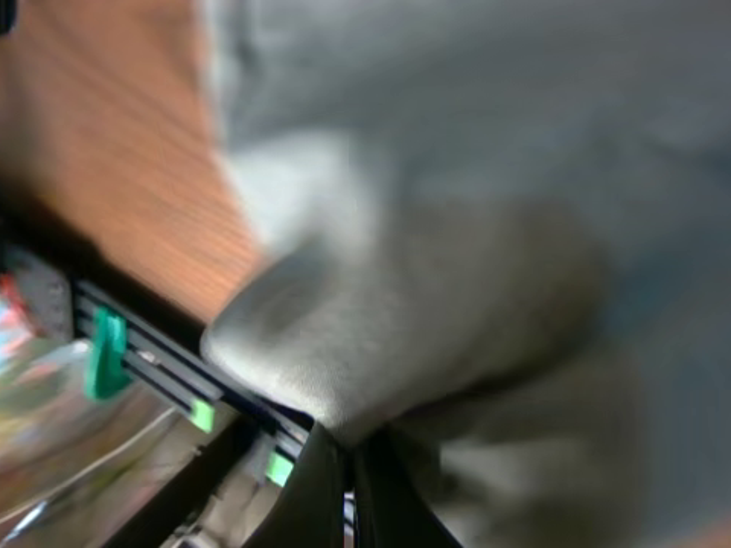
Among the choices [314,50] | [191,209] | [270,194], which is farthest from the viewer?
[191,209]

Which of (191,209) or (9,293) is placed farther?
(9,293)

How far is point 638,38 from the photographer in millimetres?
150

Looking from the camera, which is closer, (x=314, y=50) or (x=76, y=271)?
(x=314, y=50)

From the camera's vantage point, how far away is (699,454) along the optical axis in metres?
0.168

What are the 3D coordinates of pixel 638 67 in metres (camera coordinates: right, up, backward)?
(0.084, 0.063, -0.154)

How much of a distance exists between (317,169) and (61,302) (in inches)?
8.75

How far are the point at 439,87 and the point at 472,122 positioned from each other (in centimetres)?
1.8

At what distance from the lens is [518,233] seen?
0.183 meters

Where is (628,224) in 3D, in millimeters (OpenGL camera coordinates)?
(88, 17, -168)

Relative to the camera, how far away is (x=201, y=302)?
11.85 inches

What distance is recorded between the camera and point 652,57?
151 mm

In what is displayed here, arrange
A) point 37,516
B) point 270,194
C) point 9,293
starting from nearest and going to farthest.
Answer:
1. point 270,194
2. point 9,293
3. point 37,516

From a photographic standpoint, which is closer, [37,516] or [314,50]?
[314,50]

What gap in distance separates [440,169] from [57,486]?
1603mm

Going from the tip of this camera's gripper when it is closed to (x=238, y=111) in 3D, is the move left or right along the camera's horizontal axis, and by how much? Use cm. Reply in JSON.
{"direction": "left", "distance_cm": 5.6}

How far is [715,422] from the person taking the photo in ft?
0.540

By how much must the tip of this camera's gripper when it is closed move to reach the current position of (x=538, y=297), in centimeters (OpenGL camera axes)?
(6.5, 2.6, -8.2)

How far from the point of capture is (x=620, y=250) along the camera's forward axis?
0.557 feet

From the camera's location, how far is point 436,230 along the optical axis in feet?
0.641

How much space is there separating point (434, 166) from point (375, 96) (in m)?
0.037

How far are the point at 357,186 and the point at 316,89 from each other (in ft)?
0.145

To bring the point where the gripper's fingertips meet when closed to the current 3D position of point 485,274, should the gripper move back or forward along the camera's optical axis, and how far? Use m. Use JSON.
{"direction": "forward", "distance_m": 0.088}

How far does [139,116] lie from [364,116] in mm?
139

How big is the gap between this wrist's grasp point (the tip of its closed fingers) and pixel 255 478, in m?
0.236

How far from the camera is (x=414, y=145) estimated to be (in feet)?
0.643

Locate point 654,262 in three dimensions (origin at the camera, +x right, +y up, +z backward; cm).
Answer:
(9.5, 0.4, -16.6)
